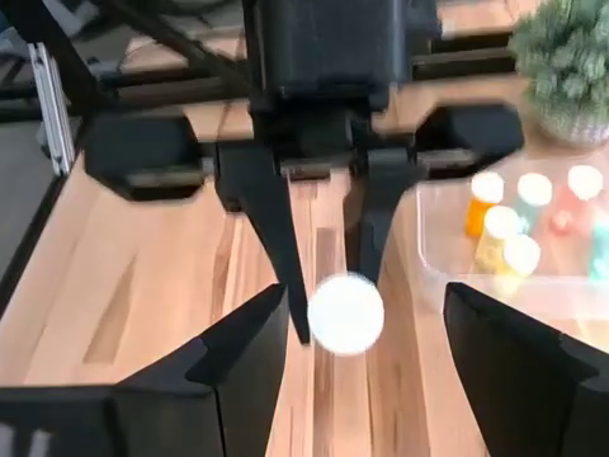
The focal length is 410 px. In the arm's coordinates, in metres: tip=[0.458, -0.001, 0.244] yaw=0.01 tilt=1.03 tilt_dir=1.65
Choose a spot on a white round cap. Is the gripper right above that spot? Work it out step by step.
White round cap: at (345, 306)
Spot straight below the gripper: (385, 455)
Error right in the image ≈ -0.010 m
Error up in the image ≈ 0.014 m
Image right, in the arm's axes = (cos(yaw), sin(yaw)) = (cos(0.01), sin(0.01)) = (1.000, 0.010)
Image up, in the arm's axes = (-sin(yaw), cos(yaw)) = (-0.010, 1.000)
Move = error right * image right + error up * image up = -0.010 * (1.000, 0.010) + 0.014 * (-0.010, 1.000) = (-0.010, 0.014) m
New position = tip + move = (0.458, -0.001) + (-0.010, 0.014) = (0.448, 0.013) m
Distance to move = sqrt((-0.010)^2 + 0.014^2) = 0.017 m
Lined up (within 0.02 m)? 0.017 < 0.02, so yes
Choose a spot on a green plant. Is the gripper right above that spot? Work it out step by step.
Green plant: at (599, 48)
Spot straight below the gripper: (385, 455)
Error right in the image ≈ 0.207 m
Error up in the image ≈ 0.286 m
Image right, in the arm's axes = (cos(yaw), sin(yaw)) = (cos(0.01), sin(0.01)) = (1.000, 0.010)
Image up, in the arm's axes = (-sin(yaw), cos(yaw)) = (-0.010, 1.000)
Move = error right * image right + error up * image up = 0.207 * (1.000, 0.010) + 0.286 * (-0.010, 1.000) = (0.204, 0.288) m
New position = tip + move = (0.458, -0.001) + (0.204, 0.288) = (0.662, 0.287) m
Distance to move = sqrt(0.204^2 + 0.288^2) = 0.353 m
Lined up (within 0.02 m)? 0.353 >= 0.02, so no
